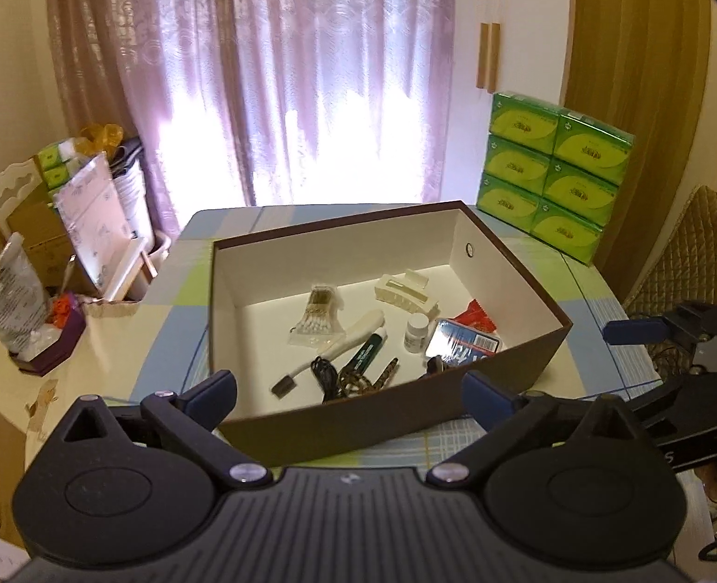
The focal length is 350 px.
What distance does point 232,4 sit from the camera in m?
0.914

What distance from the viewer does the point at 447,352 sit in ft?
1.250

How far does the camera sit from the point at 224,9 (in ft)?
3.018

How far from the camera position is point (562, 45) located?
0.462 meters

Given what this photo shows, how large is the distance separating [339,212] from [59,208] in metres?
0.846

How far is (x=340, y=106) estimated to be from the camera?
130.9 cm

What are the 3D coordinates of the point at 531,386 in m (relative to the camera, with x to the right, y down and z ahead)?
(0.211, 0.116, 0.373)

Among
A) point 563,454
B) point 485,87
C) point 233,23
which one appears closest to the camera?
point 563,454

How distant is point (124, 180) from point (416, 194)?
1.319 meters

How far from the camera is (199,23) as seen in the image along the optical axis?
0.937 m

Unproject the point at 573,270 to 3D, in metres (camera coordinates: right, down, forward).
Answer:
(0.390, -0.037, 0.538)

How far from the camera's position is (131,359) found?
1.309ft

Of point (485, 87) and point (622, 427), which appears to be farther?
point (485, 87)

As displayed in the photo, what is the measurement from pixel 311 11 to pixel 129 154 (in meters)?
0.942

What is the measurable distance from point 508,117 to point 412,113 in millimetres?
921

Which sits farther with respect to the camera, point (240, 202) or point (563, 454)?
point (240, 202)

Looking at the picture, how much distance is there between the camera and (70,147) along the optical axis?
0.868 metres

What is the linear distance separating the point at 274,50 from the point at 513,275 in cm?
129.3

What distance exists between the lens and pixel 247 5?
3.087 feet

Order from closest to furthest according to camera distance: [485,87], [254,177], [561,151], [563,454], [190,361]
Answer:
[563,454] < [190,361] < [561,151] < [485,87] < [254,177]

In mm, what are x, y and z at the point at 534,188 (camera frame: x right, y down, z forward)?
(323, -188, 555)

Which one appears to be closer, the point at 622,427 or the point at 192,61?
the point at 622,427

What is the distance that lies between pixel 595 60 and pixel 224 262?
2.551ft
